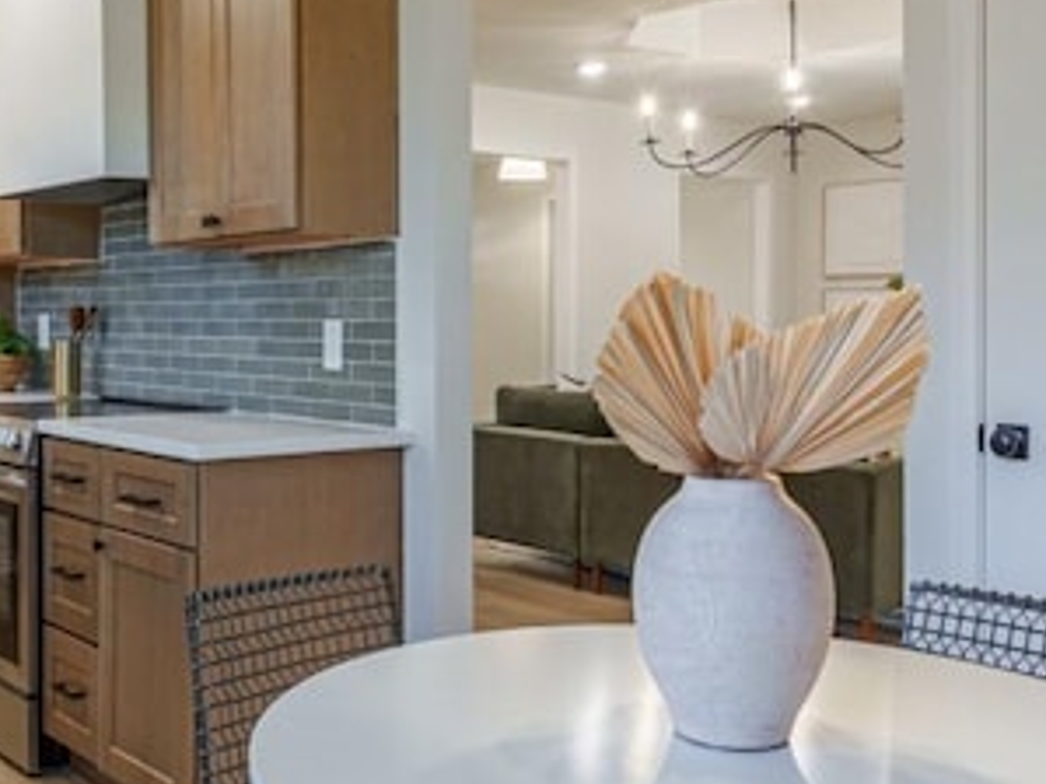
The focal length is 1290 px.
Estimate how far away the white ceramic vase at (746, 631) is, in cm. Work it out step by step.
Endpoints: (732, 477), (732, 752)
True size ≈ 26.9 cm
Size in the image = 752 - 477 = 275 px
Depth = focal length * true size / size in the image = 1290 * 26.9 / 275 = 126.2 cm
